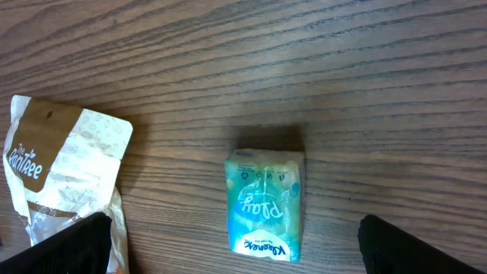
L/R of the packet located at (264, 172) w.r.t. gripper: right
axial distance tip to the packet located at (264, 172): 0.051 m
